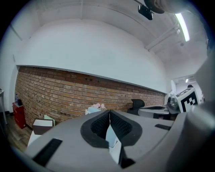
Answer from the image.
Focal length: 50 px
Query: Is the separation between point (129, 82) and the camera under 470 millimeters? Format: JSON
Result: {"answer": false}
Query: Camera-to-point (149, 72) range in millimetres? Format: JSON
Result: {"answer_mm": 1090}
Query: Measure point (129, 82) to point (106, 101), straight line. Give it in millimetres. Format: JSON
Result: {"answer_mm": 502}
